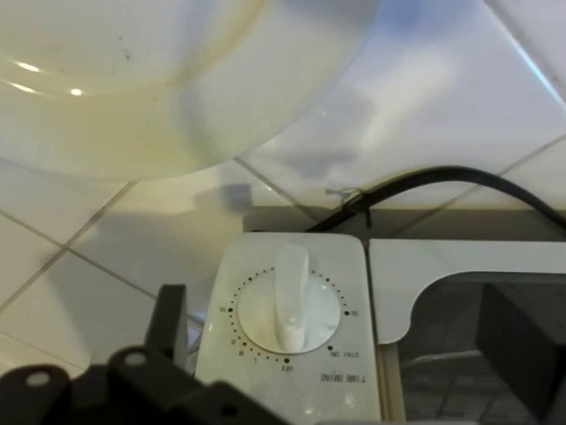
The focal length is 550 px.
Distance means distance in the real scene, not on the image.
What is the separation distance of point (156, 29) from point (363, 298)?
0.408 ft

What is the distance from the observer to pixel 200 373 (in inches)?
7.39

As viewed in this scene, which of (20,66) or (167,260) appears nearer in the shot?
(20,66)

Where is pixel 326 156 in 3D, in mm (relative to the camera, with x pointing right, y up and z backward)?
(19, 24, -243)

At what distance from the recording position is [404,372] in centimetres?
20.9

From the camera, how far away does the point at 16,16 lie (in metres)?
0.186

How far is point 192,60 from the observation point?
198 millimetres

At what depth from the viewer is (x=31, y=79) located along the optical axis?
0.200m

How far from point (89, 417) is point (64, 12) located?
140 mm

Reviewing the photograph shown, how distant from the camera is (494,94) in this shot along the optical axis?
22.0 cm

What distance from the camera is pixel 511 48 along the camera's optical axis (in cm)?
20.6

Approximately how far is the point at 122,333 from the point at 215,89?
21.1 cm

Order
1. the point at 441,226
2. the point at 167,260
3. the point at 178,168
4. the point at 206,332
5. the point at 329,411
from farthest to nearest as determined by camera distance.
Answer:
1. the point at 167,260
2. the point at 441,226
3. the point at 178,168
4. the point at 206,332
5. the point at 329,411

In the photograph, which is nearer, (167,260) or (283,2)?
(283,2)

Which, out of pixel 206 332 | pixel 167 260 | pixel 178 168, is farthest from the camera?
pixel 167 260

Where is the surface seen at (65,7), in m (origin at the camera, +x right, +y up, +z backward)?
(-0.075, 0.070, -0.184)

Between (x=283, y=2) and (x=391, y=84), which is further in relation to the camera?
(x=391, y=84)

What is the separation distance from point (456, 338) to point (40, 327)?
0.264 m

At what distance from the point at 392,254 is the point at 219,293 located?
7.5cm

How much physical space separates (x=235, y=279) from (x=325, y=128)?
74 millimetres

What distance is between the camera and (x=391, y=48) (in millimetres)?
207

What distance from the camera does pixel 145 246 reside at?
0.947 feet

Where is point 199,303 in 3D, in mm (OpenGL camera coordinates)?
(-50, -55, -324)
